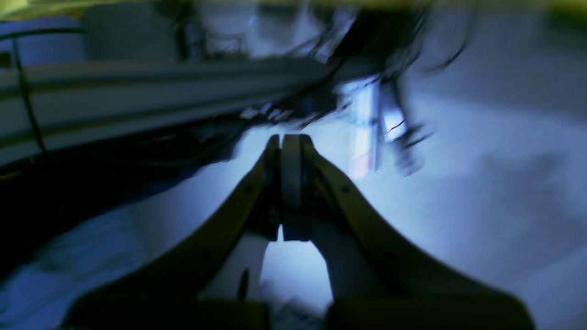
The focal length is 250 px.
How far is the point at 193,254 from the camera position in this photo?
57mm

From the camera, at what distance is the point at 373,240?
62mm

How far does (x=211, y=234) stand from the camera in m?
0.064

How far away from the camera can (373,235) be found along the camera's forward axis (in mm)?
63
